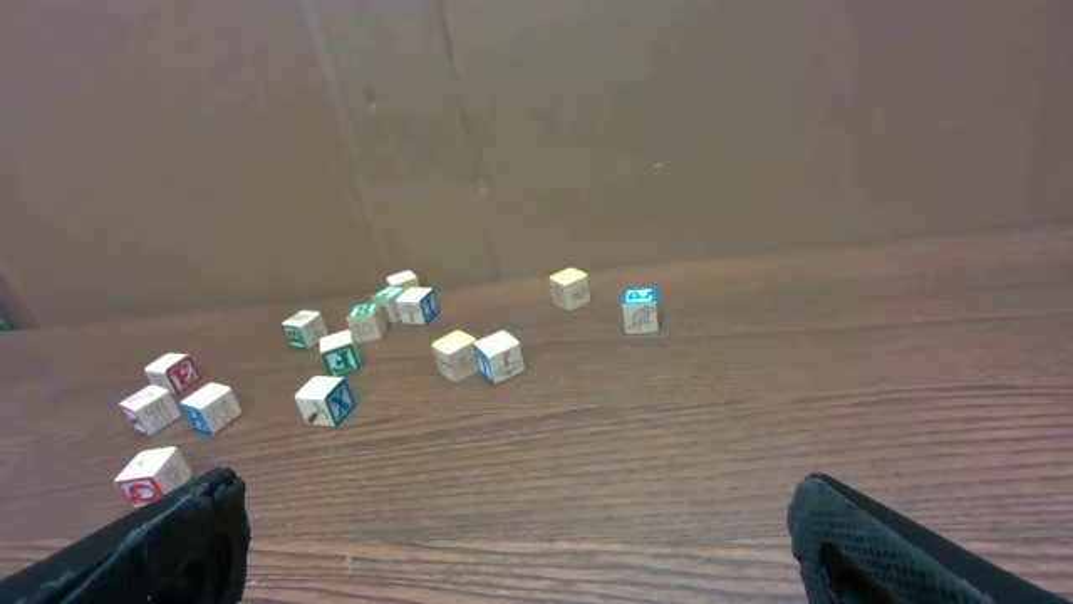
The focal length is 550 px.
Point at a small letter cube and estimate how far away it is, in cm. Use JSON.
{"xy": [453, 349], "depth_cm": 46.5}
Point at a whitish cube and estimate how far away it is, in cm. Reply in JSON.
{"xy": [500, 363], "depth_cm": 45.2}
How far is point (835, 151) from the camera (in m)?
0.540
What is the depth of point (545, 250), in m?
0.638
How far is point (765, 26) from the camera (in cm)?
49.9
